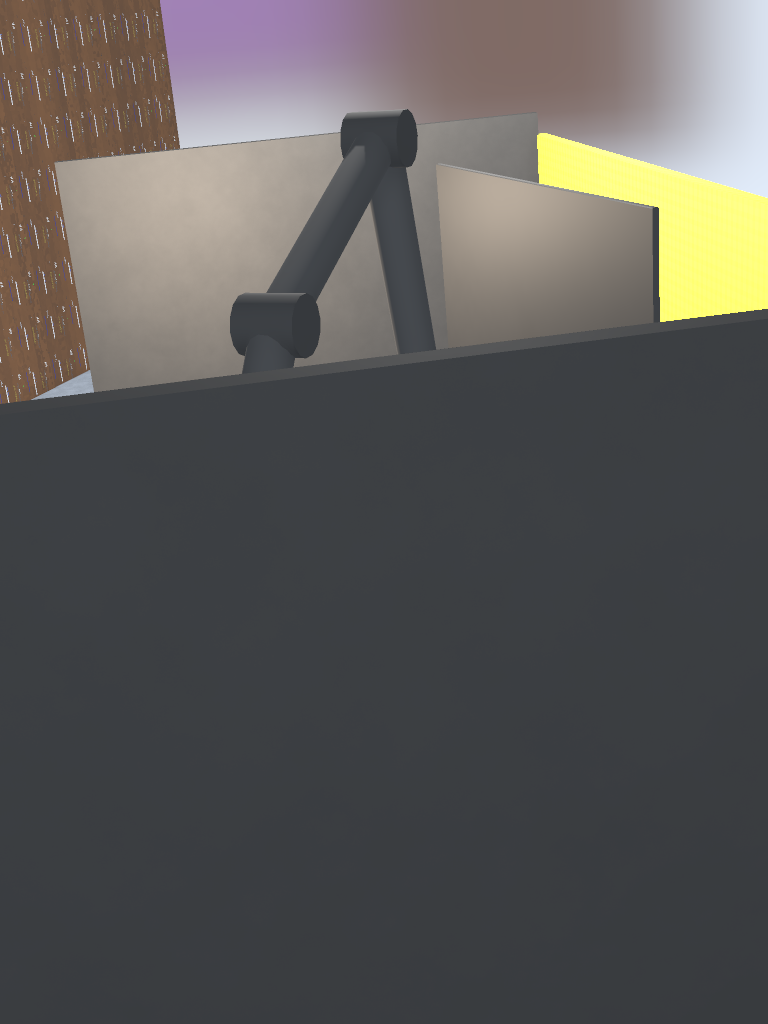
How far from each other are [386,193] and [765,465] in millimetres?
823

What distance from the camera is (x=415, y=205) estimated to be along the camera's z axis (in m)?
2.319

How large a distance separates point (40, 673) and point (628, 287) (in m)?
0.937

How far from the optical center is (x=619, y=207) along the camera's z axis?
1407mm

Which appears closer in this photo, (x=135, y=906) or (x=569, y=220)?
(x=135, y=906)

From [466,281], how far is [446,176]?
0.149 m

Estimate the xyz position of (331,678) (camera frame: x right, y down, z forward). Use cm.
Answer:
(-2.8, 8.8, 69.2)

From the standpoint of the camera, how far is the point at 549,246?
157.8 centimetres

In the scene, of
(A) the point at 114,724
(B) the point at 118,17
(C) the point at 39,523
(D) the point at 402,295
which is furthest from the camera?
(B) the point at 118,17

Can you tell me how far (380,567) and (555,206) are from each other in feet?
3.196

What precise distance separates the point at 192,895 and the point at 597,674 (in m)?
0.256

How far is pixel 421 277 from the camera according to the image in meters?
1.487

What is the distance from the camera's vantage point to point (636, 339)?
0.653m

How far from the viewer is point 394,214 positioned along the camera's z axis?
1433mm

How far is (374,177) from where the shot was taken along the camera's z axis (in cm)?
135.6

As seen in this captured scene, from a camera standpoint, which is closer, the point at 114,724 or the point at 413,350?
the point at 114,724

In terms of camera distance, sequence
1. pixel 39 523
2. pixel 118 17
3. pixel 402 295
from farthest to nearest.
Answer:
pixel 118 17, pixel 402 295, pixel 39 523

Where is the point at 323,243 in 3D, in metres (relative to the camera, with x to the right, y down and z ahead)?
(-0.059, -0.263, 1.278)

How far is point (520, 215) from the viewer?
1635 millimetres

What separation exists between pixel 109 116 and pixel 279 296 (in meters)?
4.750

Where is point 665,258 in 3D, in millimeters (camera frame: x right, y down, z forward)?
(381, -343, 1766)

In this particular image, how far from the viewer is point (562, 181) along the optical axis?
7.202ft

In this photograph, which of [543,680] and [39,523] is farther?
[543,680]
